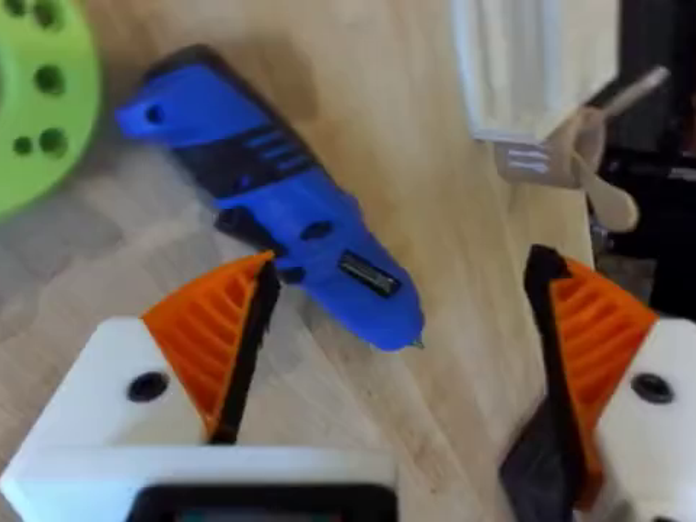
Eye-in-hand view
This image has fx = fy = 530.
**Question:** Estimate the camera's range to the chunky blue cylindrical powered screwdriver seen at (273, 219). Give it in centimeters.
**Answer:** 22.7 cm, roughly.

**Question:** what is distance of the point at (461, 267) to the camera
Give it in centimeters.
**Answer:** Around 40.7 cm.

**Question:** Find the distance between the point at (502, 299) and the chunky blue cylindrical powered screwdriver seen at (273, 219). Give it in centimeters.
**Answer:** My estimate is 29.2 cm.

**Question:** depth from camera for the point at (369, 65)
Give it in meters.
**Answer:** The camera is 0.294 m from the point at (369, 65).

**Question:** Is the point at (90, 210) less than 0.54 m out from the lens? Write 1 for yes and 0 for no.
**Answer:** 1

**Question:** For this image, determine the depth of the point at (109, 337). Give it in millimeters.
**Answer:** Estimated at 135 mm.

